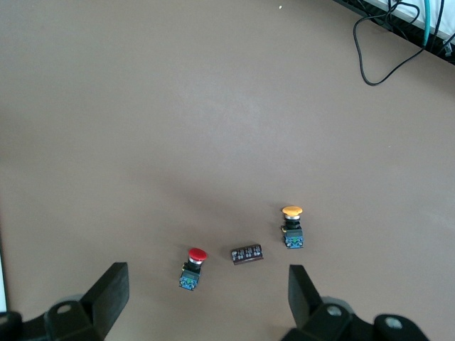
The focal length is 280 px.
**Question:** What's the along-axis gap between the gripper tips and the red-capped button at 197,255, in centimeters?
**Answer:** 37.7 centimeters

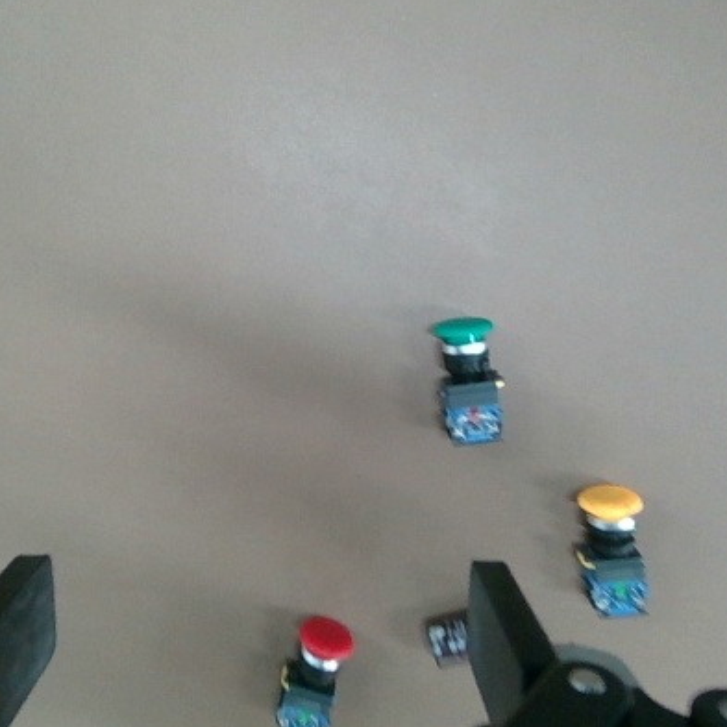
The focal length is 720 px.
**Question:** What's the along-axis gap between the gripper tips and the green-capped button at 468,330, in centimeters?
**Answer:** 28.9 centimeters

